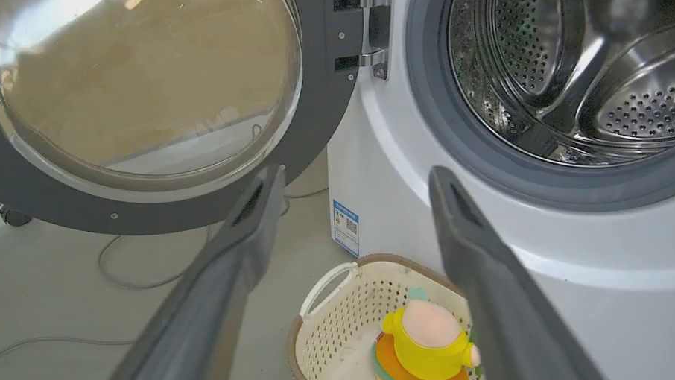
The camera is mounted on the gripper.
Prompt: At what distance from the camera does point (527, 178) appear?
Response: 0.418 meters

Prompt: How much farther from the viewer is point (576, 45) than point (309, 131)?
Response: 0.136 meters

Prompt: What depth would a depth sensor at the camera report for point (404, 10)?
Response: 0.426 meters

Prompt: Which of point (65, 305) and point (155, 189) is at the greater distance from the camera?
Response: point (65, 305)

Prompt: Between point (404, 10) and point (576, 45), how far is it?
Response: 0.398 meters

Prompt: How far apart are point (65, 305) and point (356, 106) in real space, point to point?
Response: 0.656 meters

